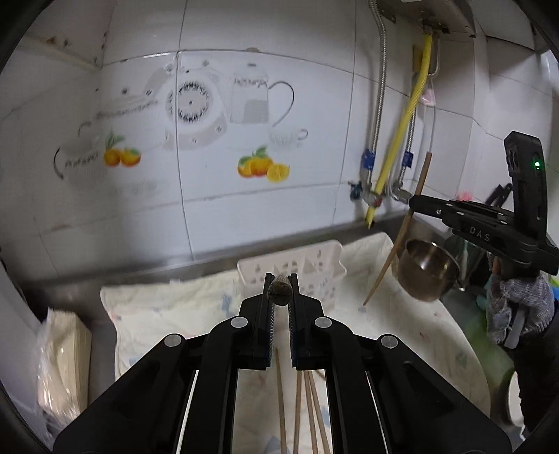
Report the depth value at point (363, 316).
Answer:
413mm.
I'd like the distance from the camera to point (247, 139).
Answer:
334mm.
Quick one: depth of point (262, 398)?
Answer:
260mm.
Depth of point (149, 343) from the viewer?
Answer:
302mm.
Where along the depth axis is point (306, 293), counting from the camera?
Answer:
349mm.
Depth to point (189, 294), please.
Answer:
367mm.
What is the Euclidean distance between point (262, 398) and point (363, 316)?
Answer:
270mm.
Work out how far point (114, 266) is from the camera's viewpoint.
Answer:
322mm.
